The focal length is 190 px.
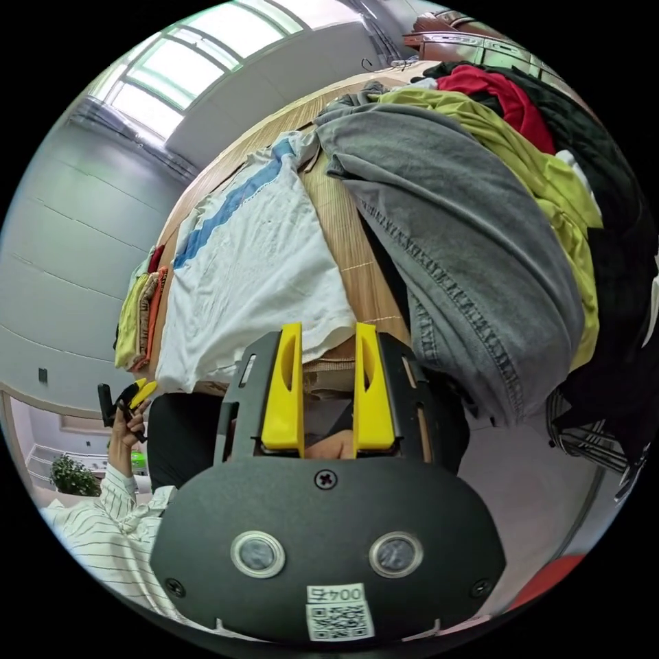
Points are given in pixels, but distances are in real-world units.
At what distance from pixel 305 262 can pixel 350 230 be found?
0.080 meters

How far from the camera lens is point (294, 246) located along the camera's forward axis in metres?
0.286

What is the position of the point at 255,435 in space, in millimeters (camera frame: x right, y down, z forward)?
(-27, 36, 60)

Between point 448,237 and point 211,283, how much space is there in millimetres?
449

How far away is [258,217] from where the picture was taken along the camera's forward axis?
36.2 centimetres

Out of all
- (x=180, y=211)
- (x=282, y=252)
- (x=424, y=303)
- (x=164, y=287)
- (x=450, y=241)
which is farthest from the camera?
(x=180, y=211)

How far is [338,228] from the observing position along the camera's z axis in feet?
0.870

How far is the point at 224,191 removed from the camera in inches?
21.53

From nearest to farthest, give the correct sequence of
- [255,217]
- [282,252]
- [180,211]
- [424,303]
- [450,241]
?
[450,241] → [424,303] → [282,252] → [255,217] → [180,211]

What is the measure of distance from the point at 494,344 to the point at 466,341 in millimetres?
25

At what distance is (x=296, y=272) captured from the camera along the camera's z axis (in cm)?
26.3

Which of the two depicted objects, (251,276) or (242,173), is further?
(242,173)

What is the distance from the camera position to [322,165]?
12.52 inches

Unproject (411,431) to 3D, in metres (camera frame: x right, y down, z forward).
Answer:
(0.029, 0.036, 0.062)

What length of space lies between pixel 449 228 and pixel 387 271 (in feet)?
0.298

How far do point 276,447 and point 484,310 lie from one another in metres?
0.177

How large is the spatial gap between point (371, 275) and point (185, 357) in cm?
42.6

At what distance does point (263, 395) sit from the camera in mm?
75

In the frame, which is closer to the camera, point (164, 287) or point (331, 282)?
point (331, 282)

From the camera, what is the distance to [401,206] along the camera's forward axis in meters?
0.166

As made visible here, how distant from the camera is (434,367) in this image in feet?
0.573

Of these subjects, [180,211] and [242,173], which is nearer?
[242,173]

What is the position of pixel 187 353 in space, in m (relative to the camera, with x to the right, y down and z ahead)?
(-0.324, 0.043, 0.360)
